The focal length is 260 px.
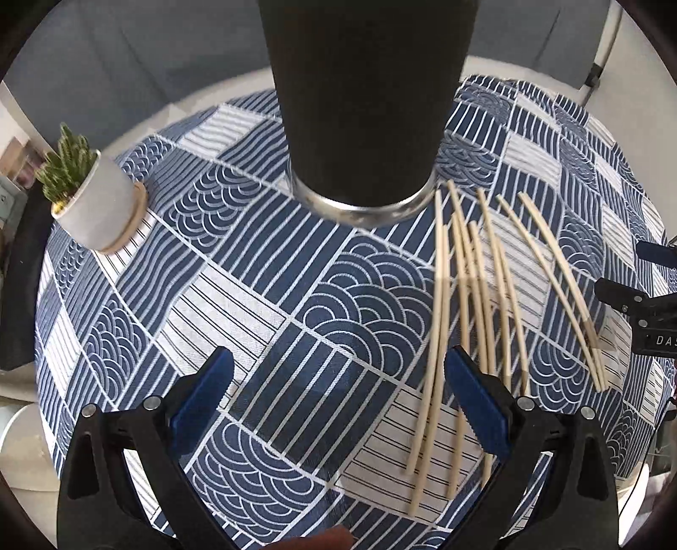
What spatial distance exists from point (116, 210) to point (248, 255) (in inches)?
5.31

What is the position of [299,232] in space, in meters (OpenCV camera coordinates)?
(-0.026, -0.030, 0.176)

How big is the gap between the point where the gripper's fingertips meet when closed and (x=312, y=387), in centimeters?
3.3

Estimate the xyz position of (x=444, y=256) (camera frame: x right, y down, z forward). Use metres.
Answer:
(0.072, -0.013, 0.163)

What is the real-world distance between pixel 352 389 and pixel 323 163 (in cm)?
13.0

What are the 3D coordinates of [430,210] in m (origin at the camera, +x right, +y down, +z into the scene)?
(0.069, -0.048, 0.179)

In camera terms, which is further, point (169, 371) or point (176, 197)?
point (176, 197)

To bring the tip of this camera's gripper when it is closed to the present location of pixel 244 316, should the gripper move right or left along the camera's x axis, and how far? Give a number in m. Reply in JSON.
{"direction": "left", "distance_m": 0.058}

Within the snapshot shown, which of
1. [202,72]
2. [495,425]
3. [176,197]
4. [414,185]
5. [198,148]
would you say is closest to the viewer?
[495,425]

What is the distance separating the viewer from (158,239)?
18.0 cm

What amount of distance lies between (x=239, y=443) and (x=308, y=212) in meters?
0.162

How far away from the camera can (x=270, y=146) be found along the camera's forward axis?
211 mm

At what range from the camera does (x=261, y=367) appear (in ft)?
0.472

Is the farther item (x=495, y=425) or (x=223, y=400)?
(x=223, y=400)

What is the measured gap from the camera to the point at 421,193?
0.173 m

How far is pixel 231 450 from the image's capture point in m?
0.124

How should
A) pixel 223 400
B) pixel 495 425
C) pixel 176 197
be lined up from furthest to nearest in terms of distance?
pixel 176 197 > pixel 223 400 > pixel 495 425

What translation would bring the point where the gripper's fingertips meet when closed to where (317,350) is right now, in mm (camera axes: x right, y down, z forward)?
(-11, 9, 17)

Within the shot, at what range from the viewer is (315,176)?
0.156m

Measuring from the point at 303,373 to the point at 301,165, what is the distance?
12.8 centimetres

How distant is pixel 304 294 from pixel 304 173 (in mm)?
79

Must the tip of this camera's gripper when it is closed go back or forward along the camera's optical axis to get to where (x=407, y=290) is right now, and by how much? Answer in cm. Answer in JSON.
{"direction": "forward", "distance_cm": 2.8}

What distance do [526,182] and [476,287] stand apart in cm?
13.8

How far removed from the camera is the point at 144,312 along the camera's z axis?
158 mm

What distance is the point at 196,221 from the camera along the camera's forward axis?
0.185 meters

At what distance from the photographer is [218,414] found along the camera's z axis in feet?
0.436

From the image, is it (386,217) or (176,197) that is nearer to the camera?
(386,217)
